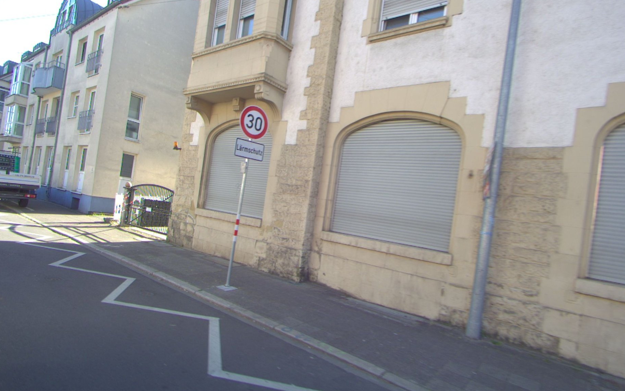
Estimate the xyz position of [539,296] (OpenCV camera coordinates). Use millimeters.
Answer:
(3260, 1400, 4836)

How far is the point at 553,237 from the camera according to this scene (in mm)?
4834

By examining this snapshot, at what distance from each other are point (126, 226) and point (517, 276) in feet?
40.9

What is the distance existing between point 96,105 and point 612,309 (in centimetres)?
1845

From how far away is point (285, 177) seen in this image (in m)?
7.68

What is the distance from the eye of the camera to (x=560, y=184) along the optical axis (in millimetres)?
4864

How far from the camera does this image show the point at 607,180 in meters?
4.71

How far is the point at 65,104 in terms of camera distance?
18.0 meters

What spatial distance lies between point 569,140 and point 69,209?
63.0 ft

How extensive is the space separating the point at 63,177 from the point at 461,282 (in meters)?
19.9

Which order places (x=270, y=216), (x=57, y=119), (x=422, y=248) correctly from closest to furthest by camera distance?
(x=422, y=248) → (x=270, y=216) → (x=57, y=119)

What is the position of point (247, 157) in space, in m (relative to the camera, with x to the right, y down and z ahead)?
(-1.19, -0.66, 6.15)

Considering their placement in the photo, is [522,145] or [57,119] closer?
[522,145]

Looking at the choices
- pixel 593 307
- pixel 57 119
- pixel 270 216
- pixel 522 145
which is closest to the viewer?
pixel 593 307

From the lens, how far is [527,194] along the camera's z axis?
5.08m

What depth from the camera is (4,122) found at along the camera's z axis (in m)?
27.4

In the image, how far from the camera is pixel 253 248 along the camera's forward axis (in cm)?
795

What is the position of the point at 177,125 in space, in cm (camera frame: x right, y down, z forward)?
(-706, -351, 1766)

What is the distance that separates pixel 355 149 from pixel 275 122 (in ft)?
6.99

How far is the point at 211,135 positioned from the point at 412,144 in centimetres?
580

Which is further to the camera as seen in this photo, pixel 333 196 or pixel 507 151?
pixel 333 196

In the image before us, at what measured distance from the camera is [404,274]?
6.02 metres

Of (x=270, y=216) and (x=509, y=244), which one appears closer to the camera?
(x=509, y=244)
